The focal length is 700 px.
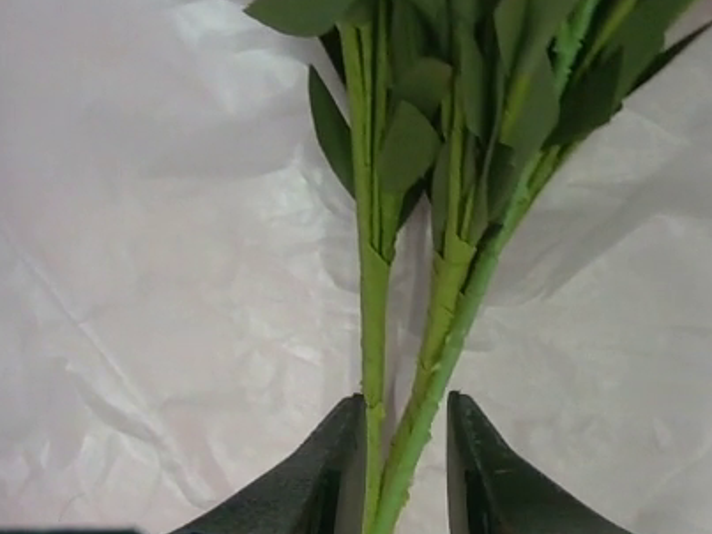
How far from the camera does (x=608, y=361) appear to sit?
21.7 cm

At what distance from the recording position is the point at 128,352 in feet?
0.76

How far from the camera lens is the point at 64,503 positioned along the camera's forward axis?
25.6cm

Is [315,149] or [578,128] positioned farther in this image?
[315,149]

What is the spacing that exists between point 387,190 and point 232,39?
0.06 meters

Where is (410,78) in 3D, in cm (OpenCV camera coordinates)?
(1.2, -4.0, 15.1)

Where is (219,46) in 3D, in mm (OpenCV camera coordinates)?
(-37, -60, 197)

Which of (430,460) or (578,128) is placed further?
(430,460)

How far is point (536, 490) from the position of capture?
3.54 inches

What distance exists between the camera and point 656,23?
0.15m

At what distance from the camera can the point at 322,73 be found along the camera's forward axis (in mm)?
195

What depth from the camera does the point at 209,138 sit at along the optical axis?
20.6cm

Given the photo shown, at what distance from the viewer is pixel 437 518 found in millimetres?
243

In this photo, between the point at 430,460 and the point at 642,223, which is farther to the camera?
the point at 430,460

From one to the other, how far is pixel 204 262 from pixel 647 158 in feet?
0.45

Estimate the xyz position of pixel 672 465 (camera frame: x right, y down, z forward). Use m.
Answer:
(0.109, 0.068, 0.226)

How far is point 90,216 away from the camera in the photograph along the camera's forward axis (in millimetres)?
218

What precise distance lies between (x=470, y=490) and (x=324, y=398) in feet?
0.44

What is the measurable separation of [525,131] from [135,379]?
0.15m

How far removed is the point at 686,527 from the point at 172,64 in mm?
228

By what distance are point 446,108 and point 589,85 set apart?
1.34 inches

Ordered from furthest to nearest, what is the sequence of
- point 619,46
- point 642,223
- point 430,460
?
point 430,460 → point 642,223 → point 619,46

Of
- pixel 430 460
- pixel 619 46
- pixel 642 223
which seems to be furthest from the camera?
pixel 430 460
